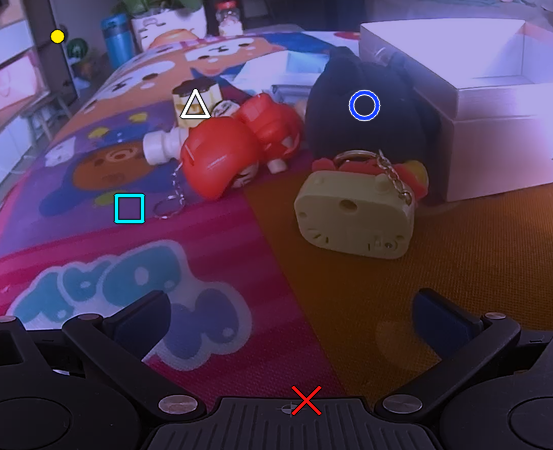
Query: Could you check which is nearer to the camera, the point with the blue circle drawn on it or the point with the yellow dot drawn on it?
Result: The point with the blue circle drawn on it is nearer the lens.
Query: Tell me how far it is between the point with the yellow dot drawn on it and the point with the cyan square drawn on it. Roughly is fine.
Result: Around 111 in.
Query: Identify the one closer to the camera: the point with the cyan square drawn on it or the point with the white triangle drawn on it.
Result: The point with the cyan square drawn on it, by the look of it.
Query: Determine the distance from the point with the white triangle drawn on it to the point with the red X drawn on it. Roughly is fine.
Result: About 11 in.
